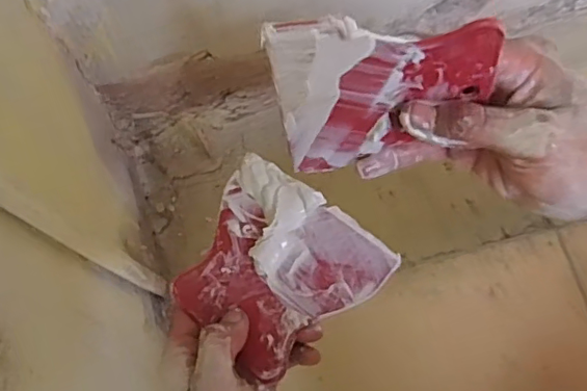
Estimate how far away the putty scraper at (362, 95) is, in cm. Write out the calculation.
Edges: (270, 67), (504, 42)
Real span ≈ 12.6 cm
Apparent span = √((504 - 270)² + (67 - 42)²) = 235 px
Focal length ≈ 590 px
Depth = focal length × real span / apparent span = 590 × 12.6 / 235 = 31.6 cm
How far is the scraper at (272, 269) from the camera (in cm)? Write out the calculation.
Edges: (358, 224), (239, 373)
Real span ≈ 12.3 cm
Apparent span = √((358 - 239)² + (373 - 224)²) = 191 px
Depth = focal length × real span / apparent span = 590 × 12.3 / 191 = 38.0 cm
